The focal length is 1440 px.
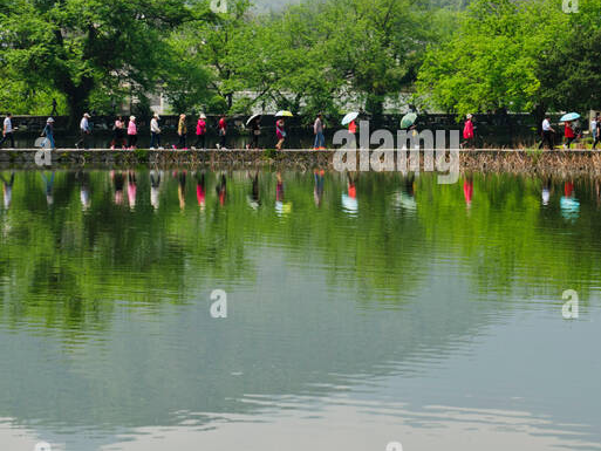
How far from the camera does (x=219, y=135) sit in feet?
234

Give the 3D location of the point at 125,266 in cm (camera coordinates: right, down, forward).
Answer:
(-279, 66, 2340)

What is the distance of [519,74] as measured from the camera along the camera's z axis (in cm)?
7475

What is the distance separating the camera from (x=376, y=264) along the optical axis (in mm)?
23370

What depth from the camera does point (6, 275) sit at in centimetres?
2194

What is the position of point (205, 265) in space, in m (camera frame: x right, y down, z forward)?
(-1.53, 0.64, 23.49)

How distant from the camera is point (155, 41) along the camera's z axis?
7605cm

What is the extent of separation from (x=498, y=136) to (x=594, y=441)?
6314cm

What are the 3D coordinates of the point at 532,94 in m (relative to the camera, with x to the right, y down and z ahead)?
(11.98, -6.78, 73.79)

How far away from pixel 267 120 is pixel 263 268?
1952 inches

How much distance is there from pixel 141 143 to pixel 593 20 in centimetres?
2491

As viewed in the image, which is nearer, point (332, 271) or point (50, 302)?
point (50, 302)

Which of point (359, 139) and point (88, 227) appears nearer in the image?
point (88, 227)

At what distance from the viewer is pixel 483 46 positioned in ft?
256

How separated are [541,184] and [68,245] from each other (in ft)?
83.5

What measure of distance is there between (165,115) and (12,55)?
26.1 ft

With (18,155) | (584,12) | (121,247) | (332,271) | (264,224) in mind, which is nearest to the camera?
(332,271)

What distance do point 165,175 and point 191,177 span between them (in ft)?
7.51

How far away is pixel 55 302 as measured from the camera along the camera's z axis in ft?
62.3

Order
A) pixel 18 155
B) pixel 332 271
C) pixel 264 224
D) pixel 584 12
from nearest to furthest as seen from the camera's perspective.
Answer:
1. pixel 332 271
2. pixel 264 224
3. pixel 18 155
4. pixel 584 12

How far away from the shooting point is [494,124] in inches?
2911

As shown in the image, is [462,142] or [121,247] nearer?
[121,247]

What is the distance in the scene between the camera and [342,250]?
25.8 metres
